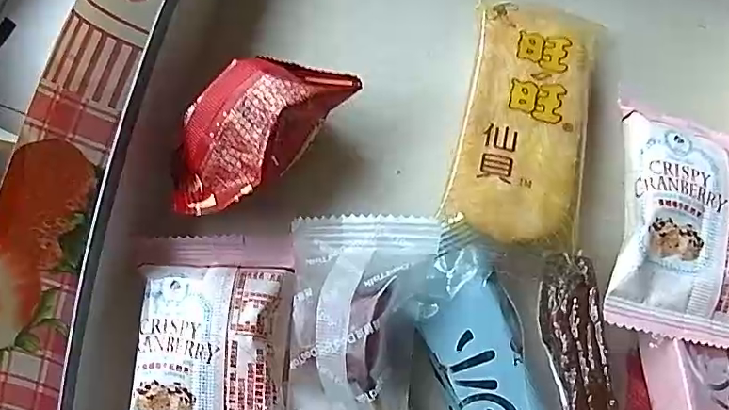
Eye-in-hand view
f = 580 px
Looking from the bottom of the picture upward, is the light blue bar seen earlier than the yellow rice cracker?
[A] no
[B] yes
B
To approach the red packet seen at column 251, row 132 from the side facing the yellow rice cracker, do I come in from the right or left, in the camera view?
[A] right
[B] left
A
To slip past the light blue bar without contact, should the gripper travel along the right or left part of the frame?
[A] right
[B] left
B
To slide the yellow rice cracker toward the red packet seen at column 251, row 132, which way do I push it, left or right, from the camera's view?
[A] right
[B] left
B
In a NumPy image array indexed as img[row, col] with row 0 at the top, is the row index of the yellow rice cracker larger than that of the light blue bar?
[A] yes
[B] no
B
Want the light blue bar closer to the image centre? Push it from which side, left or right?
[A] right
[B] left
A
